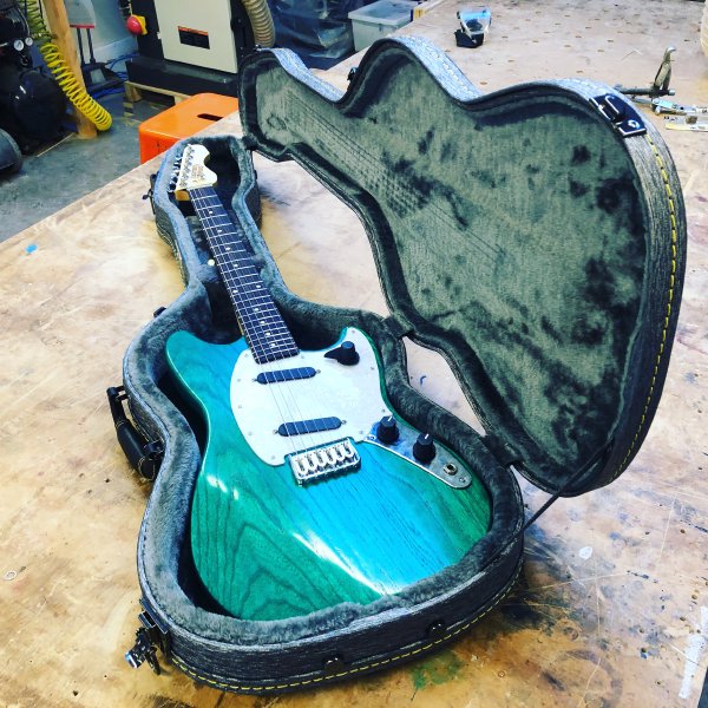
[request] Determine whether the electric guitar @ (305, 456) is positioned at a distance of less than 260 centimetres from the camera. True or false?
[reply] true
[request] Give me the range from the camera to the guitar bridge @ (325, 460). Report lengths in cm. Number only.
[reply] 123.6
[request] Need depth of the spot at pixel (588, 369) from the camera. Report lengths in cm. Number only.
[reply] 111.8
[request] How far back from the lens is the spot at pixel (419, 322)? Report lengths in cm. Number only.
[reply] 140.4
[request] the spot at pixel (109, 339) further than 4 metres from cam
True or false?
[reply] false
